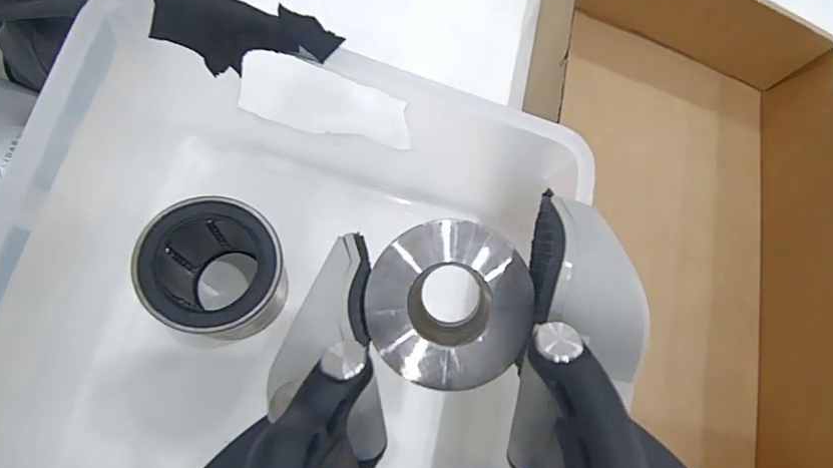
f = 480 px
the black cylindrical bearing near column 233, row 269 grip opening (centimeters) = 5.4
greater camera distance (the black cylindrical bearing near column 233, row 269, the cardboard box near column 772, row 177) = cardboard box
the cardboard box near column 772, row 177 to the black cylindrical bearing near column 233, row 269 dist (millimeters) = 376
